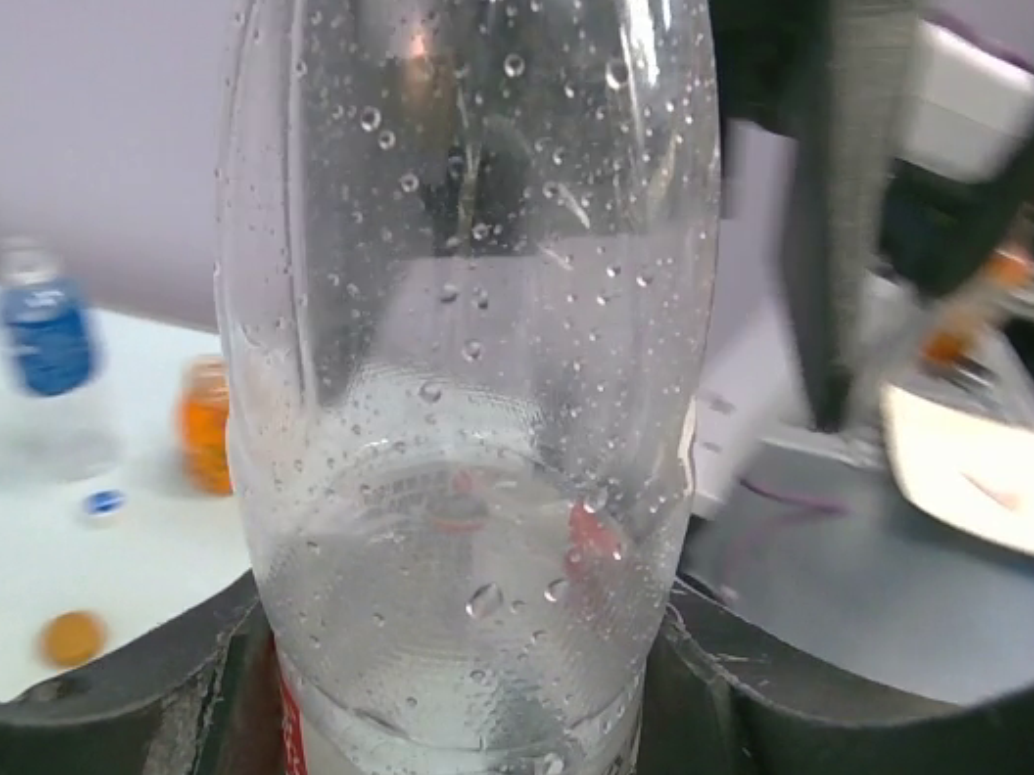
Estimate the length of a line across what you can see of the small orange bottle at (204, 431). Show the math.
Physical size ≈ 11.5 cm
Opposite edges: (201, 357), (207, 490)
Size in pixels = √((207 − 201)² + (490 − 357)²) = 133 px
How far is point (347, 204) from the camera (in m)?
0.072
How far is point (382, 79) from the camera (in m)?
0.070
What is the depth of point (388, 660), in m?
0.082
